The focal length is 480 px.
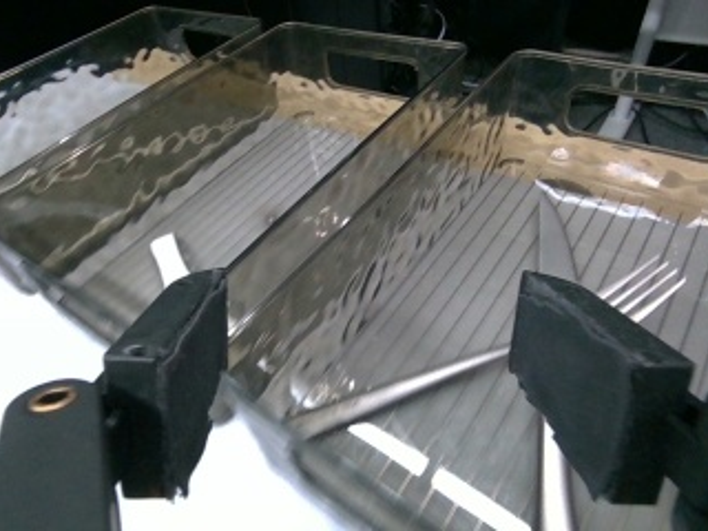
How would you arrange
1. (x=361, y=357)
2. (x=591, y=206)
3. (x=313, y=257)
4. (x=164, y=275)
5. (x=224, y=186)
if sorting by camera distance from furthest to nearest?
(x=224, y=186)
(x=591, y=206)
(x=164, y=275)
(x=361, y=357)
(x=313, y=257)

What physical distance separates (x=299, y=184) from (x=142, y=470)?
0.292m

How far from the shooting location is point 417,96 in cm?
27.1

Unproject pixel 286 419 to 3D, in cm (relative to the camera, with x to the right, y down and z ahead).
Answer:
(-3.1, 7.0, 21.6)

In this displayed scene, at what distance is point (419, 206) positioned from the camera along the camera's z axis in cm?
25.5

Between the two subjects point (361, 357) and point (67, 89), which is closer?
point (361, 357)

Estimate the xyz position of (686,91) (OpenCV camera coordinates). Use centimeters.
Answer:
(17.0, -8.9, 25.7)

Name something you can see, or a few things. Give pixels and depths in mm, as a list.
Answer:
- fork [428, 379]: 228 mm

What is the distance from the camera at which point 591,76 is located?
27.6cm

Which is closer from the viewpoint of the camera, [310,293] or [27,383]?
[310,293]

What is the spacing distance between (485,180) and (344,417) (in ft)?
0.620

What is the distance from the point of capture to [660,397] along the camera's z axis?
0.224ft

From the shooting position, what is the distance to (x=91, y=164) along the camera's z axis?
0.293 metres

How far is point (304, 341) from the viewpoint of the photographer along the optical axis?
20.9 cm

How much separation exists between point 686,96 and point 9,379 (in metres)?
0.392

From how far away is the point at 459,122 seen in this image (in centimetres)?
26.2

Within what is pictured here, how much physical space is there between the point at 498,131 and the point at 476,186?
3.8 cm

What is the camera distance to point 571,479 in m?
0.190
